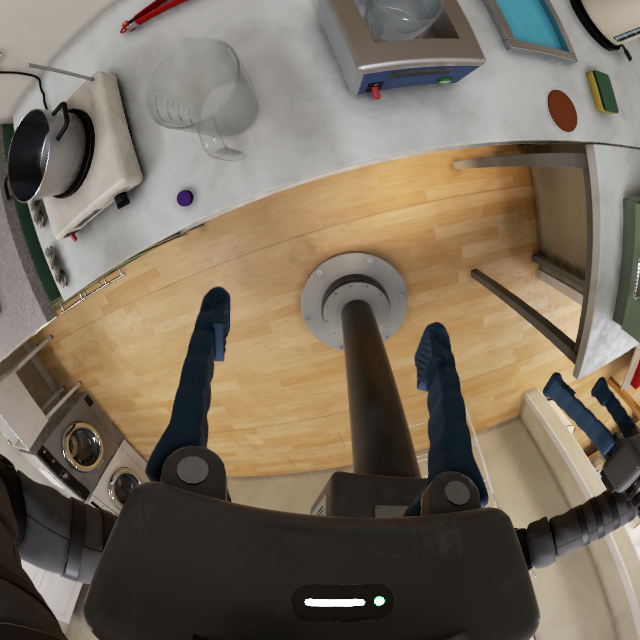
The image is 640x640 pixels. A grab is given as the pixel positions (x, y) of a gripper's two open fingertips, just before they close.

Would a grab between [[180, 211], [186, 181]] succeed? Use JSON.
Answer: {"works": true}

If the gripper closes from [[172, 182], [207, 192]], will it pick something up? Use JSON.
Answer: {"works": false, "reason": "slips"}

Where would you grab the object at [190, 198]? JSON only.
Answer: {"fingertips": [[185, 183], [187, 212]]}

